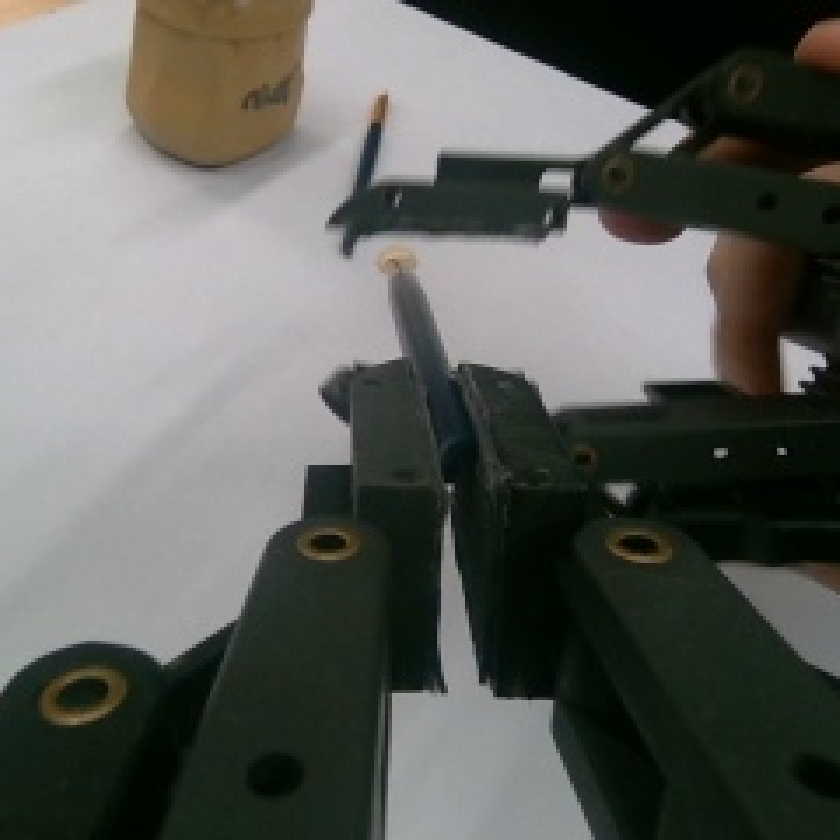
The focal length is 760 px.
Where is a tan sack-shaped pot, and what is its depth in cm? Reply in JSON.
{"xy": [218, 47], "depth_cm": 31.5}
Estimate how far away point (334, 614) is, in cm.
6.4
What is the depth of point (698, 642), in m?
0.060
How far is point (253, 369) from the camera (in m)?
0.278
